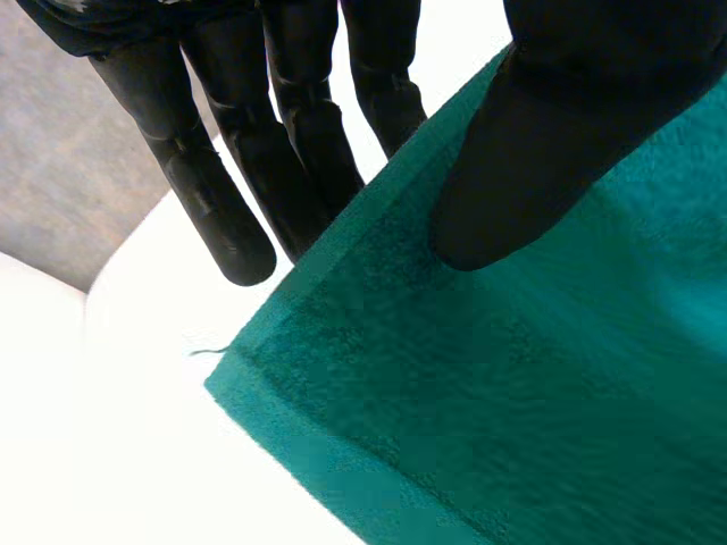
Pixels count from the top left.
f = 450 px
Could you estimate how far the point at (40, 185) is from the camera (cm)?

About 54.4 centimeters.

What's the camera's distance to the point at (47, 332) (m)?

The depth is 0.497 meters.

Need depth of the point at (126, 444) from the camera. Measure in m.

0.363 meters, roughly.

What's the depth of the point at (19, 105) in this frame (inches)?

The depth is 19.7 inches.

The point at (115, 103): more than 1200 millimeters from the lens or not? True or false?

false

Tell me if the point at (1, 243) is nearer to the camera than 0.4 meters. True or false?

false

